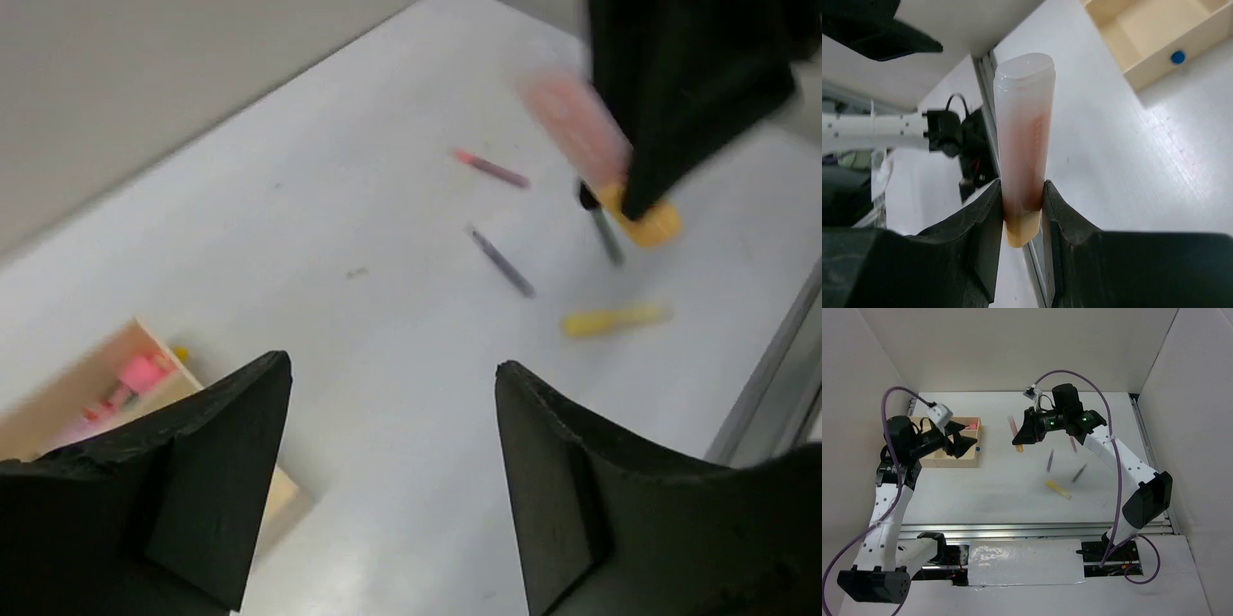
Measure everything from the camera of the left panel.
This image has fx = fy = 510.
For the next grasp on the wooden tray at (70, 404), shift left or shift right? left
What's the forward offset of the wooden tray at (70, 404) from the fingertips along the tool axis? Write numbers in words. thirteen centimetres
